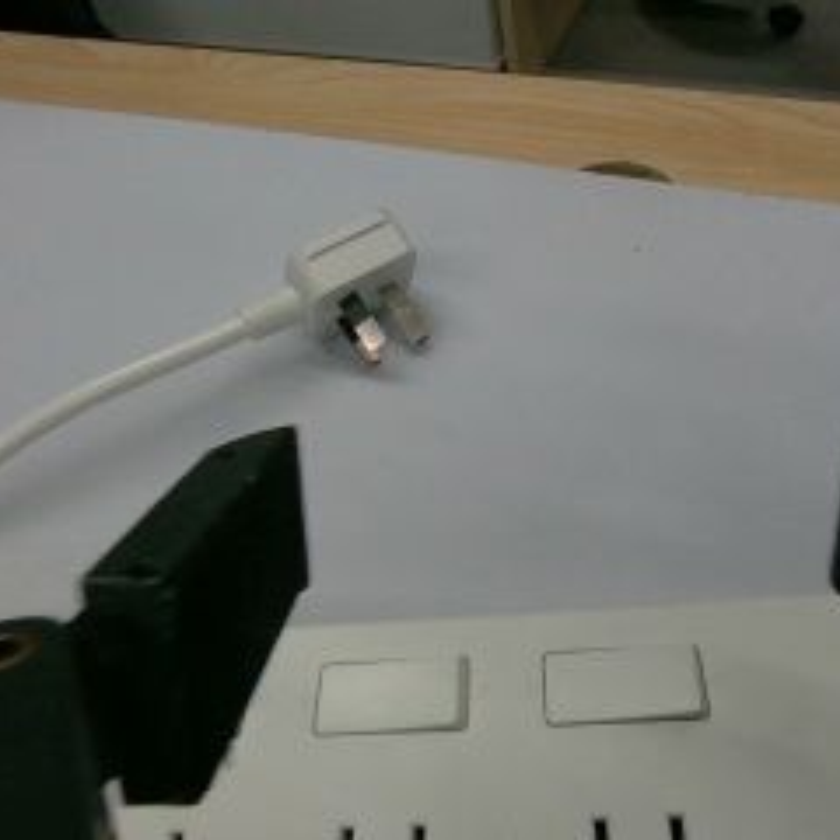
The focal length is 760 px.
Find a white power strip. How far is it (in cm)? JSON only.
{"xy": [680, 722], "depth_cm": 13.7}
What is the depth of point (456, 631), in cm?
15.3
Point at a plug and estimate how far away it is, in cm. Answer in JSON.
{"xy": [351, 271], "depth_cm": 21.6}
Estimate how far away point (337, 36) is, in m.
1.486
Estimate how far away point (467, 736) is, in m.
0.140
